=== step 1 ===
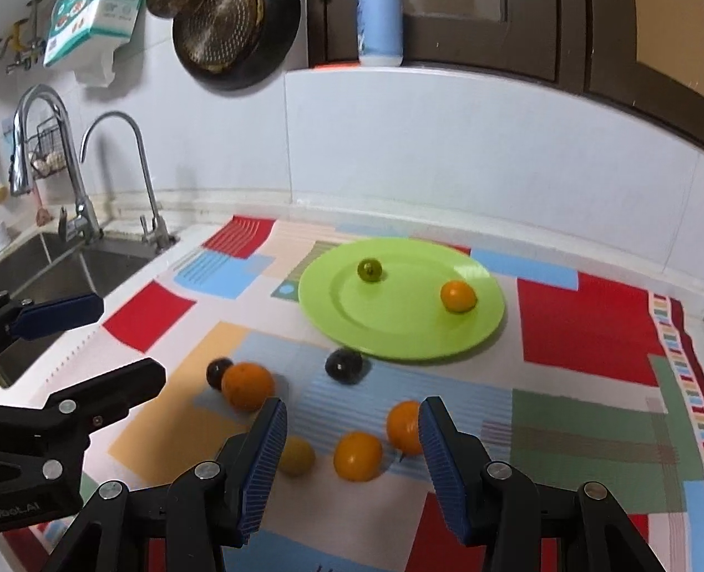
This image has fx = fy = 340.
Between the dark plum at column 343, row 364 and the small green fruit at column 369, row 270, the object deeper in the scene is the small green fruit.
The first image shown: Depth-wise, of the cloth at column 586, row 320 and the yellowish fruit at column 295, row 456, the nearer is the yellowish fruit.
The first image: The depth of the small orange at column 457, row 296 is 0.333 meters.
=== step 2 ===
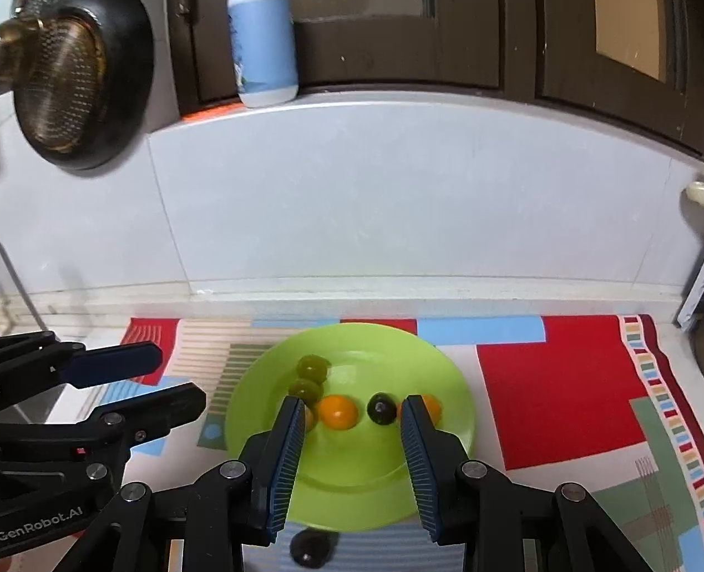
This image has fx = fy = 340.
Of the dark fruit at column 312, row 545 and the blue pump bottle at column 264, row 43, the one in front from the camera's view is the dark fruit.
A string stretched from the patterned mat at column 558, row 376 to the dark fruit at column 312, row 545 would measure 0.295 meters.
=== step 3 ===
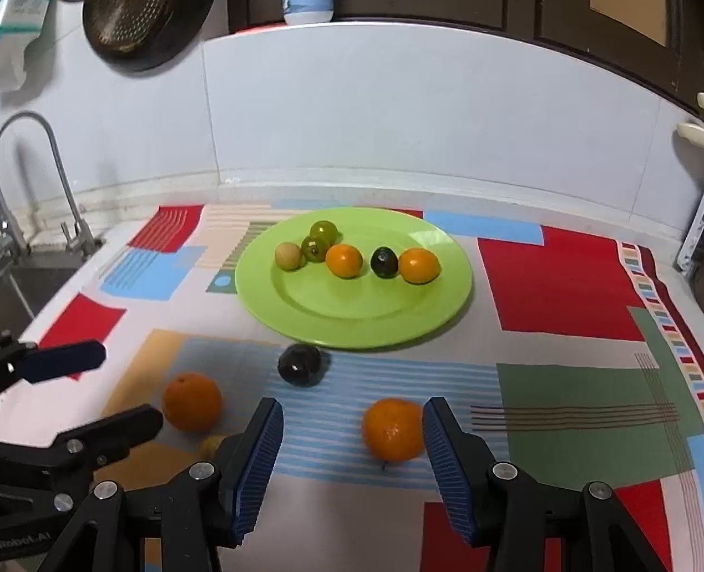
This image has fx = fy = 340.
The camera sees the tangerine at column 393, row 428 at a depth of 0.170 meters.
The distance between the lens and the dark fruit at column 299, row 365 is 0.218 meters.
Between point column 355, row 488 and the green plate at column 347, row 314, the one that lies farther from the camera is the green plate at column 347, row 314.
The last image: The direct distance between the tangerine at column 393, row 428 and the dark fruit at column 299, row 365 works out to 0.078 meters.
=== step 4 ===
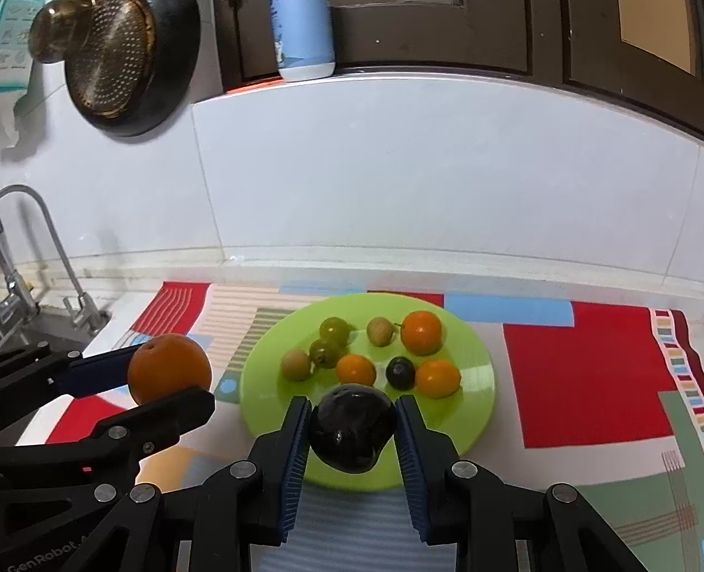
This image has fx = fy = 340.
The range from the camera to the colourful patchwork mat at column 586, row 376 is 0.271 meters.
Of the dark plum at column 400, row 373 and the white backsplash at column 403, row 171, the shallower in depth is the dark plum.
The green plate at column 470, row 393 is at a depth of 0.258 meters.
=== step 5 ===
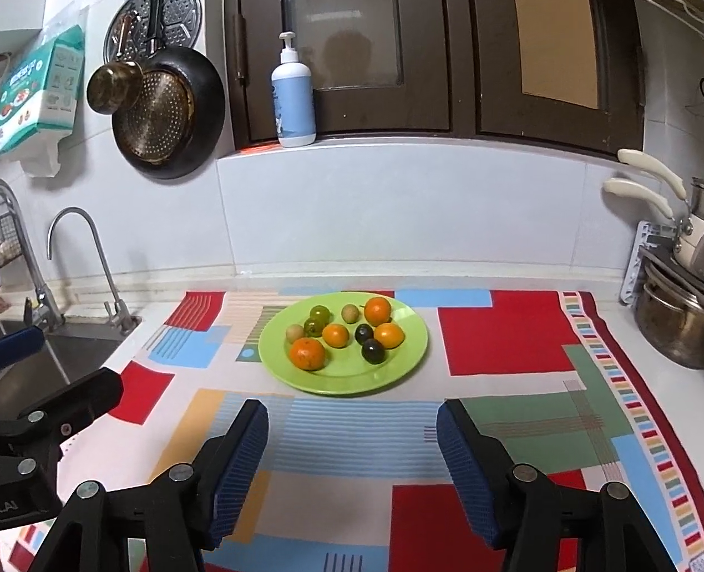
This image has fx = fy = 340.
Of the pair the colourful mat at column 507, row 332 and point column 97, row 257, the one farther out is point column 97, row 257.
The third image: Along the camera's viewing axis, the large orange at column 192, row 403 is 0.181 meters out.
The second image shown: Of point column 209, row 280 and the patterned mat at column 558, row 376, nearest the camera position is the patterned mat at column 558, row 376.
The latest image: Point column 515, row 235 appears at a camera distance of 0.503 meters.
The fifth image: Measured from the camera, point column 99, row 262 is 0.603 meters away.
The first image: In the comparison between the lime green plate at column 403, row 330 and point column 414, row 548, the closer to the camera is point column 414, row 548.
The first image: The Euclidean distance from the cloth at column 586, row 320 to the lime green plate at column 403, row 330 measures 0.228 meters.
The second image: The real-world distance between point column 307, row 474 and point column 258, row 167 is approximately 0.281 meters.
